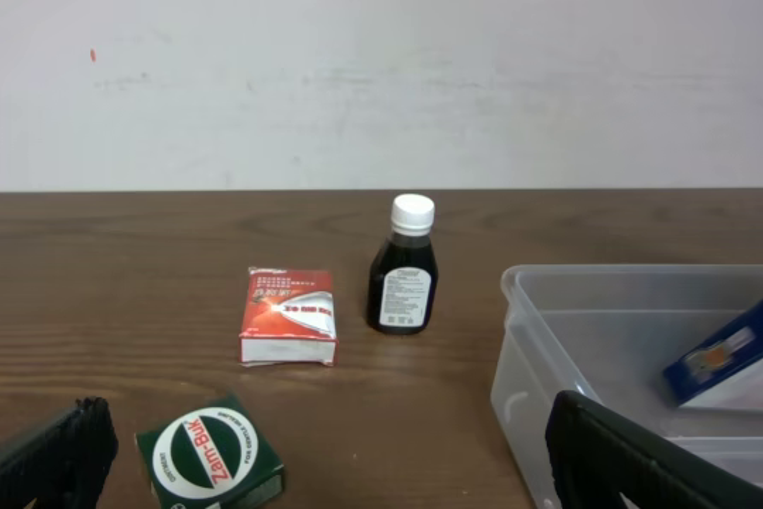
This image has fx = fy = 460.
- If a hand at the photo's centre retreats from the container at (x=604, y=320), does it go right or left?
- left
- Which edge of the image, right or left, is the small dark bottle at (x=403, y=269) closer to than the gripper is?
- right
